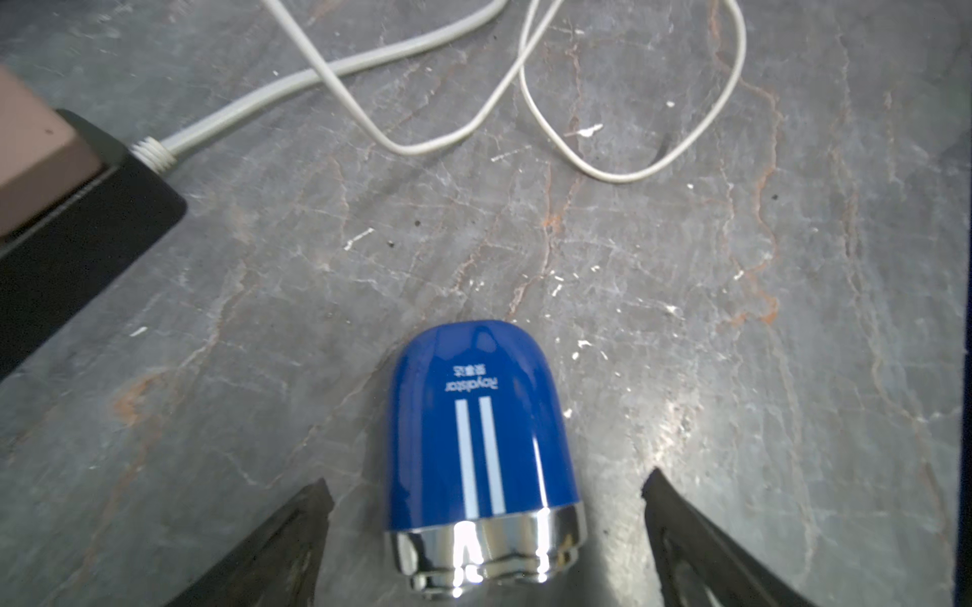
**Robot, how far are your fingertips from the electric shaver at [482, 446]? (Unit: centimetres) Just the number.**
1.5

